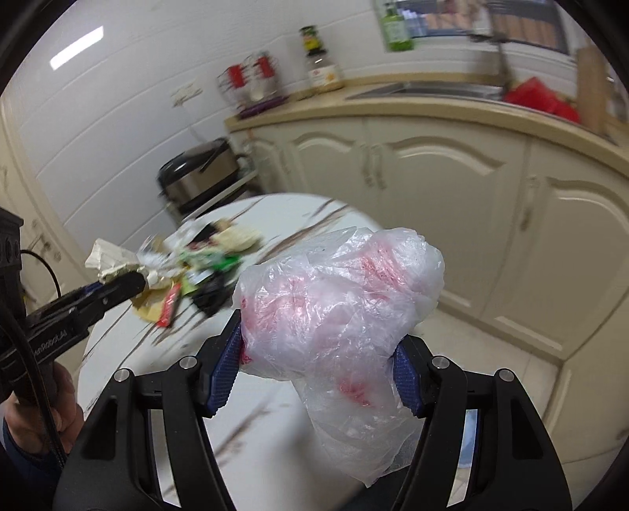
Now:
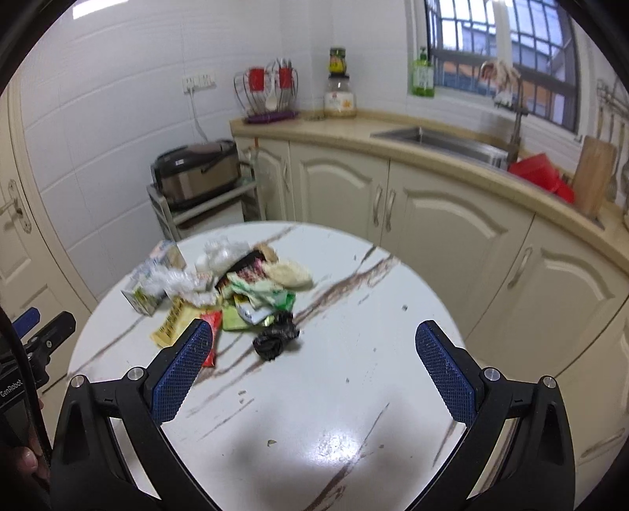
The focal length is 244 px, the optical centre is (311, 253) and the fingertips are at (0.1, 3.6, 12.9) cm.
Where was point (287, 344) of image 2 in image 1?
[225, 298]
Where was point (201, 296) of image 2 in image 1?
[169, 272]
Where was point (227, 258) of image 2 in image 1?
[191, 236]
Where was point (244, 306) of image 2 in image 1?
[190, 271]
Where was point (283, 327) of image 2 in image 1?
[212, 283]
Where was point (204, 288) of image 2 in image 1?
[173, 264]
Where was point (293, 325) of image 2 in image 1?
[222, 280]
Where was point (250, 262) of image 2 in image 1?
[207, 236]
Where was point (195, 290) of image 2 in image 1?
[164, 267]
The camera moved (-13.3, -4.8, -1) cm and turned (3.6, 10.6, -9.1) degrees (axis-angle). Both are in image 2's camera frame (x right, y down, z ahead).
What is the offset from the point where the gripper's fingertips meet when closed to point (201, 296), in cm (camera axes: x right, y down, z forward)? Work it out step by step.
Same point in image 1: (169, 272)
Lens distortion: too large to triangulate
Depth by eye ≈ 28.8 cm
Right of the camera ≈ -14.3 cm
Down from the camera ≈ 5.6 cm
Offset = (right, down, depth) − fingertips = (-14.3, 5.6, 28.8) − (0.1, 3.6, 12.9) = (-14.4, 2.0, 15.9) cm
Would closing now pinch that exact spot? no
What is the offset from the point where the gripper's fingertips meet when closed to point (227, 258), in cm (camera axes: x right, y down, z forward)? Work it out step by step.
Same point in image 1: (191, 236)
Lens distortion: too large to triangulate
Depth by eye ≈ 32.7 cm
Right of the camera ≈ -11.8 cm
Down from the camera ≈ 0.6 cm
Offset = (right, down, depth) − fingertips = (-11.8, 0.6, 32.7) − (0.1, 3.6, 12.9) = (-11.9, -3.0, 19.8) cm
Would closing now pinch that exact spot? no
